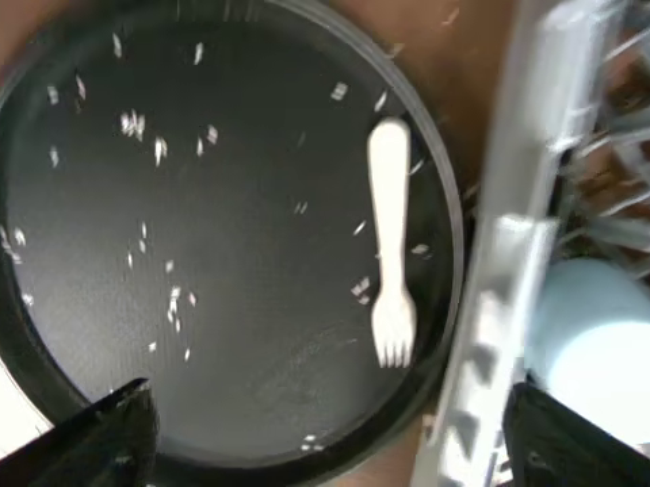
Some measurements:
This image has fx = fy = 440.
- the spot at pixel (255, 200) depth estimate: 29.9 centimetres
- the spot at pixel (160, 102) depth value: 30.0 centimetres
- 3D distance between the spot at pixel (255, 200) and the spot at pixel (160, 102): 9.4 centimetres
